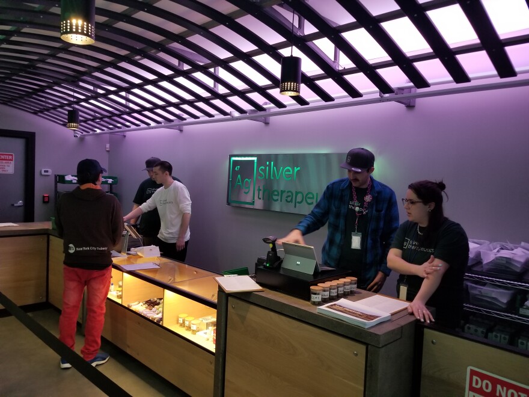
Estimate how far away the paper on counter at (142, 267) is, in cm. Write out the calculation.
Opposite edges: (122, 268), (158, 265)
True size ≈ 34.2 cm
Size in pixels = √((158 − 122)² + (268 − 265)²) = 36 px
Focal length ≈ 390 px
Depth = focal length × true size / size in pixels = 390 × 34.2 / 36 = 370.5 cm
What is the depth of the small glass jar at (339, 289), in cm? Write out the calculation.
Opposite edges: (337, 279), (342, 296)
True size ≈ 10.1 cm
Size in pixels = √((342 − 337)² + (296 − 279)²) = 18 px
Depth = focal length × true size / size in pixels = 390 × 10.1 / 18 = 218.8 cm
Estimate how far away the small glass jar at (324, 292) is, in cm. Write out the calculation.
Opposite edges: (321, 283), (326, 302)
True size ≈ 10.7 cm
Size in pixels = √((326 − 321)² + (302 − 283)²) = 20 px
Depth = focal length × true size / size in pixels = 390 × 10.7 / 20 = 208.7 cm
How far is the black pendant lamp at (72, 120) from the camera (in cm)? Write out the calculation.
Opposite edges: (74, 108), (72, 129)
True size ≈ 34.7 cm
Size in pixels = √((74 − 72)² + (129 − 108)²) = 21 px
Depth = focal length × true size / size in pixels = 390 × 34.7 / 21 = 644.4 cm
